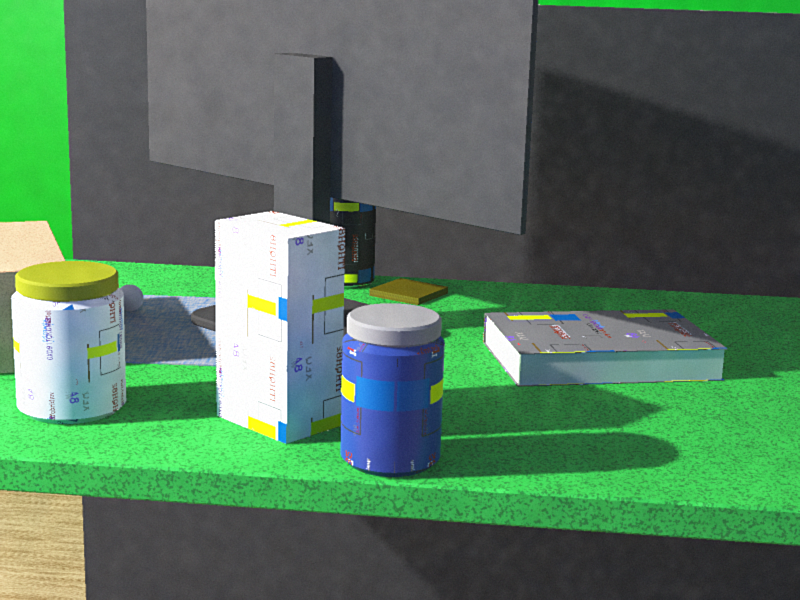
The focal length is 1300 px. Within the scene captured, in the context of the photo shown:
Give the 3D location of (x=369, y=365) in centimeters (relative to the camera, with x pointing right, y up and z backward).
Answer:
(-2.2, -4.8, -95.7)

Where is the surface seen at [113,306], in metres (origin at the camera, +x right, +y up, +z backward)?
(-0.234, -0.005, -1.064)

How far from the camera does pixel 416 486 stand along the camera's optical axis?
97.0 centimetres

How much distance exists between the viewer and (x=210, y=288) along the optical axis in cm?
150.0

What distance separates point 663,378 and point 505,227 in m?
0.214

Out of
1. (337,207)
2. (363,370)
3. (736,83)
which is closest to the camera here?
(363,370)

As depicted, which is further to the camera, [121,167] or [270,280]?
[121,167]

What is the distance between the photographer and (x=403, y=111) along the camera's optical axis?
121.5cm

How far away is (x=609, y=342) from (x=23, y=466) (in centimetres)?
54.5

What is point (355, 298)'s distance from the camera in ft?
4.844

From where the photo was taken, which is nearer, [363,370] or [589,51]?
[363,370]

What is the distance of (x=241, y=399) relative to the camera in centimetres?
106.9

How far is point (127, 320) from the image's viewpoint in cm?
136.0

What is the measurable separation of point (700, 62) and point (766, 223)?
0.761ft

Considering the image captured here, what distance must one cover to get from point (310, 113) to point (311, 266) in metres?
0.285

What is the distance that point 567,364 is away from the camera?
1198mm

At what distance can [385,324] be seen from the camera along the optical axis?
958 millimetres

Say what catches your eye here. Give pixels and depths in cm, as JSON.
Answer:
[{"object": "jar", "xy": [392, 389], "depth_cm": 95.7}, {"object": "tile", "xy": [409, 291], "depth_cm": 148.2}]
